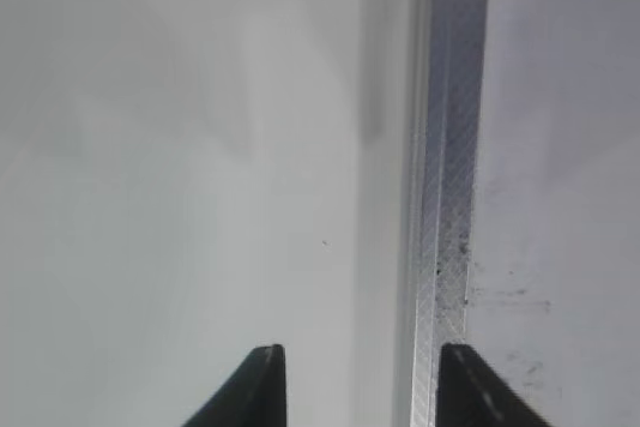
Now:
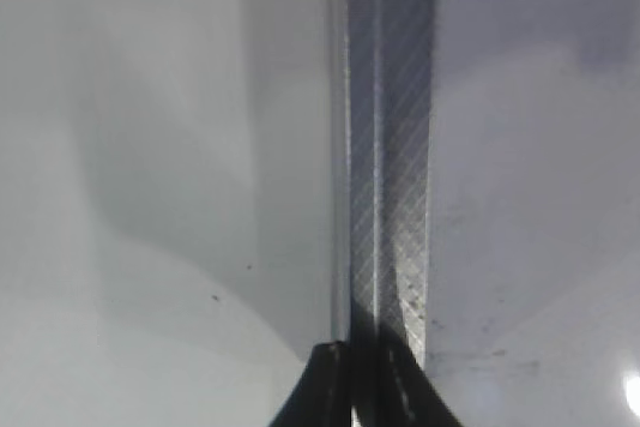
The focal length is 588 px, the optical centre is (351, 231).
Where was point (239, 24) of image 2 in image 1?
[359, 64]
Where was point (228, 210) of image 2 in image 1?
[340, 183]
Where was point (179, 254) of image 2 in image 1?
[306, 211]
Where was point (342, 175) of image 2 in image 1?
[417, 161]
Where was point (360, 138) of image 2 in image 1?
[431, 136]
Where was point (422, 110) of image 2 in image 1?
[472, 121]
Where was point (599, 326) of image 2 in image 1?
[593, 281]
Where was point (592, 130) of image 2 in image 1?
[585, 140]
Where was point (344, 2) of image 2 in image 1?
[426, 52]
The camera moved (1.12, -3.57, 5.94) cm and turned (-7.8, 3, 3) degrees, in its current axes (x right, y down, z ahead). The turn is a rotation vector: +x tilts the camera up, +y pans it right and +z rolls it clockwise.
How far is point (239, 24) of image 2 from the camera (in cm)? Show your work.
Same point in image 1: (359, 64)
Lens distortion: small
With the camera's turn undone = (359, 64) rotated by (7.8, -3, -3) degrees = (316, -26)
Parallax in x = 316 - 239 = 77 px
Pixels from centre = 316 - 351 = -35 px
Depth = (focal length * move right - pixels from centre * move ahead) / parallax = (588 * 1.12 - (-35) * 5.94) / 77 = (658.56 - (-207.9)) / 77 = 866.46 / 77 = 11.3 cm
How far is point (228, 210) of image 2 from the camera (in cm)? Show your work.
Same point in image 1: (340, 183)
Lens distortion: small
With the camera's turn undone = (340, 183) rotated by (7.8, -3, -3) degrees = (304, 102)
Parallax in y = 102 - 210 = -108 px
Pixels from centre = 102 - 231 = -129 px
Depth = (focal length * move down - pixels from centre * move ahead) / parallax = (588 * (-3.57) - (-129) * 5.94) / (-108) = (-2099.16 - (-766.26)) / (-108) = -1332.9 / (-108) = 12.3 cm
